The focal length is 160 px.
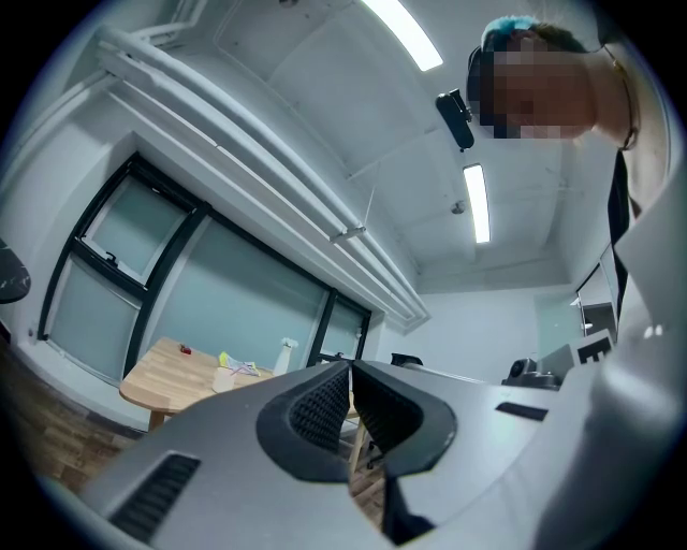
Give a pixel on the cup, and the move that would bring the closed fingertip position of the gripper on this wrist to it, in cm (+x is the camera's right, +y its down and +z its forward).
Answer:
(222, 377), offset (-46.6, 32.3, 35.0)

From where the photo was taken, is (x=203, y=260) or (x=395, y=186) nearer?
(x=203, y=260)

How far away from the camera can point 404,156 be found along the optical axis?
1594mm

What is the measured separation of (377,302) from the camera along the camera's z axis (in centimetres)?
229.8

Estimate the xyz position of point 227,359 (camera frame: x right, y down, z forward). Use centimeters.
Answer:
(-74.3, 51.8, 81.9)

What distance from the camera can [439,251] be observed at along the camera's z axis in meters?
2.900

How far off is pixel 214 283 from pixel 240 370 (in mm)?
761

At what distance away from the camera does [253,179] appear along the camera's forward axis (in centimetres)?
102.9

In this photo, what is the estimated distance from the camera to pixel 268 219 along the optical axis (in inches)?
47.83

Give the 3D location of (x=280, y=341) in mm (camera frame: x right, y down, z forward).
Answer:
(-648, 644, 1500)

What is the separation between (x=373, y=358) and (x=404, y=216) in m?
2.211

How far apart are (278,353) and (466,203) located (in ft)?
9.221

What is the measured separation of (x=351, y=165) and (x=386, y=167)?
0.453 meters

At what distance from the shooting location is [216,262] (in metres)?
1.141

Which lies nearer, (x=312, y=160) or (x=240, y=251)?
(x=240, y=251)

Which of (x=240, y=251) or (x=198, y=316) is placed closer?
(x=198, y=316)

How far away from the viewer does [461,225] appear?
87.38 inches

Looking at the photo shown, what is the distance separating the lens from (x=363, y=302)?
7.407 feet
